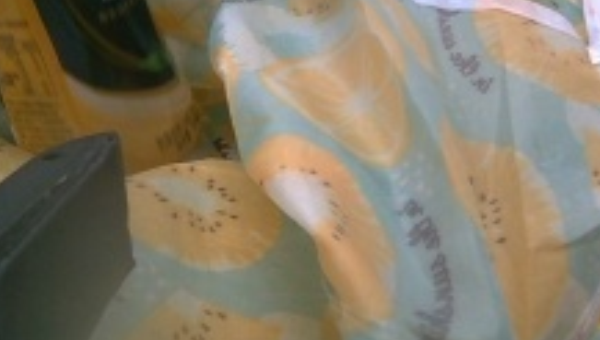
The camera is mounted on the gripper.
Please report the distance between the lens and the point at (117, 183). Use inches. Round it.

4

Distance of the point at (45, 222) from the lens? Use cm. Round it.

7

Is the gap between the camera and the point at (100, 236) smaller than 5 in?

Yes.

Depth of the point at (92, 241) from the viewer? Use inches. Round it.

3

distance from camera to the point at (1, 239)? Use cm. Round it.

7

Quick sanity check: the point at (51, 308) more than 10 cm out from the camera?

No.

